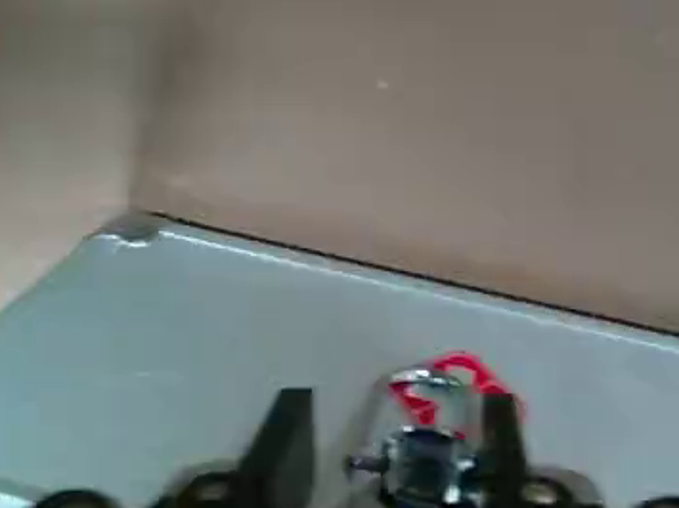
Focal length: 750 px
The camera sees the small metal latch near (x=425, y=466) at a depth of one hundred fifty-two millimetres.
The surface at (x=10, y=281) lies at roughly three hundred three millimetres from the camera.
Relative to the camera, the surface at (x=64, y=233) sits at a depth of two hundred eighty-two millimetres.
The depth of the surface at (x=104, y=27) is two hundred thirty-three millimetres.
